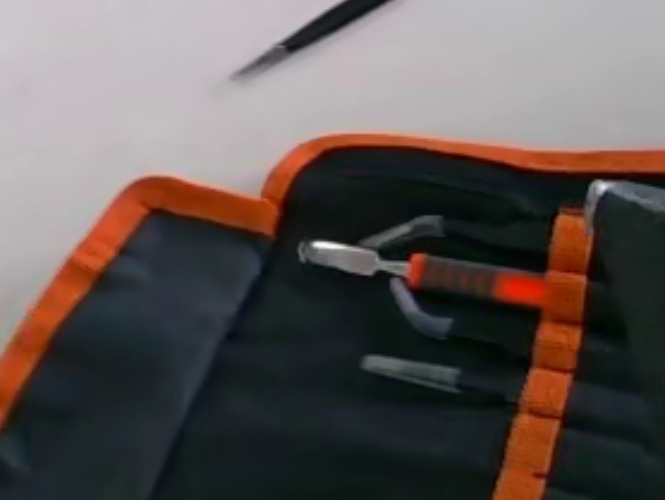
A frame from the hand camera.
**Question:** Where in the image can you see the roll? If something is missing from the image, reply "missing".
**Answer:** x=426, y=424

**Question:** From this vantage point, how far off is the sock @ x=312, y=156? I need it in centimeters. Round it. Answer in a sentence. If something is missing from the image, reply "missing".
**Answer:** missing

